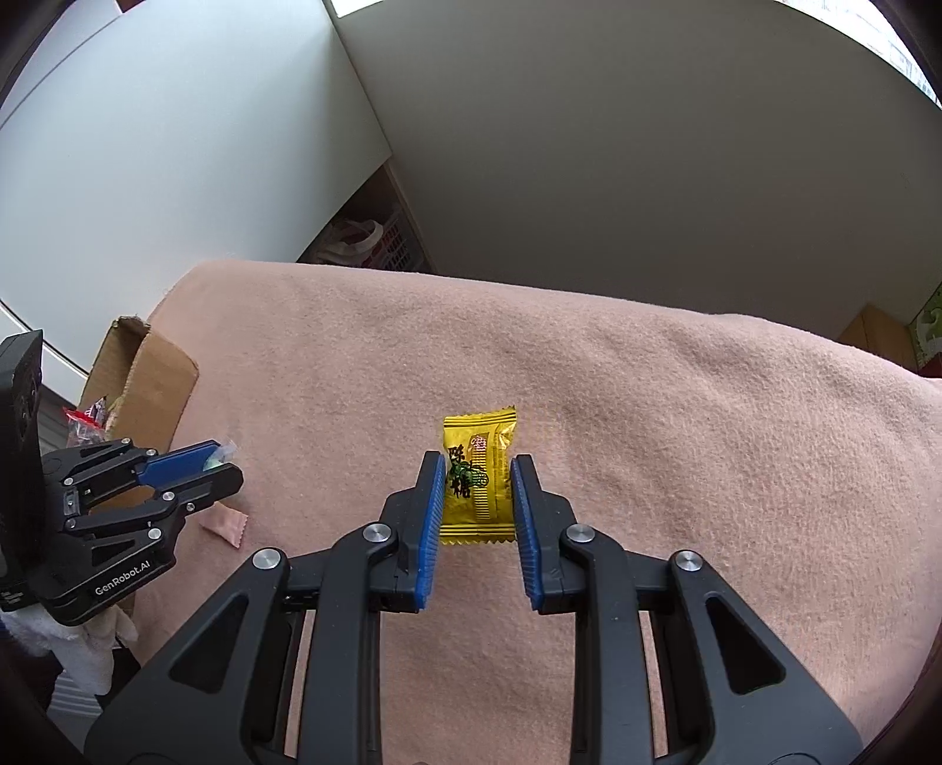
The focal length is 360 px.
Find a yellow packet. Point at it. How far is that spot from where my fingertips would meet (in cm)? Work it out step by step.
Where the fingertips would meet: at (475, 471), depth ≈ 12.9 cm
Yellow packet: at (478, 500), depth ≈ 11.4 cm
Ahead = object depth − fingertip depth = 11.4 − 12.9 = -1.5 cm
Right of the fingertips ≈ 0.1 cm
Down from the fingertips ≈ 0.6 cm
Distance = √(ahead² + right² + down²) = √((-1.5)² + 0.1² + 0.6²) = 1.6 cm
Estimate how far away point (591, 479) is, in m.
0.139
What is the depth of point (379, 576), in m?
0.068
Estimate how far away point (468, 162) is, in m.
0.566
